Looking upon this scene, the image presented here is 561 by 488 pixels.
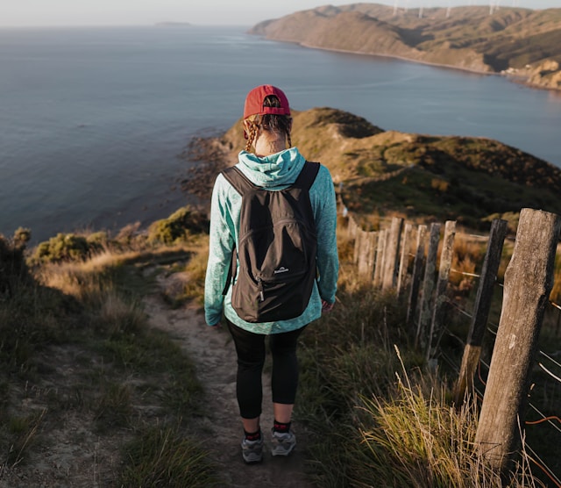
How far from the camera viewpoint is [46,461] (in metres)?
2.82

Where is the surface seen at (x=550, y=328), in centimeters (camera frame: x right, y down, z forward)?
(312, 97, 513)

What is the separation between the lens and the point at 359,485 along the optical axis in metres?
2.79

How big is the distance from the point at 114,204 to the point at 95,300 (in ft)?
124

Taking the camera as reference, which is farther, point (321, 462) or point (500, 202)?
point (500, 202)

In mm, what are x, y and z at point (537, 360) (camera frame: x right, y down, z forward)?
(2339, 1056, 4047)

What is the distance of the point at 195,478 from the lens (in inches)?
111

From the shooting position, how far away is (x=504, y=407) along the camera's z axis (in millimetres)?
2371

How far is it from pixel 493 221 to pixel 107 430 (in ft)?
10.1

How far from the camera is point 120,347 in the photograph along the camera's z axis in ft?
15.4

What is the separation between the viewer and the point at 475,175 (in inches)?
1420

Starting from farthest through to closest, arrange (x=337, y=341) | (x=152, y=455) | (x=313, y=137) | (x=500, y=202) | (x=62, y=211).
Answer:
(x=313, y=137) → (x=62, y=211) → (x=500, y=202) → (x=337, y=341) → (x=152, y=455)

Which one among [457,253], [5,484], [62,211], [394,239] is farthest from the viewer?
[62,211]

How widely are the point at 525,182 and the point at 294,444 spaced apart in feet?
135

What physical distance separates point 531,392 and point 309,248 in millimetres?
2545

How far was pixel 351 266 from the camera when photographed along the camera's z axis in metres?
7.62

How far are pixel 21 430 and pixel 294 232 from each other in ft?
7.56

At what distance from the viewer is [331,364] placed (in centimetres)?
430

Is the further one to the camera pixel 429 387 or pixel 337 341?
pixel 337 341

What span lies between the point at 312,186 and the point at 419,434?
160 centimetres

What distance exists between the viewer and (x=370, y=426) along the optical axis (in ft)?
10.2

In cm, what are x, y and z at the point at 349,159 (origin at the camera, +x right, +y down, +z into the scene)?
(549, -675, 3550)

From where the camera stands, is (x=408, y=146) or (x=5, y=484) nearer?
(x=5, y=484)
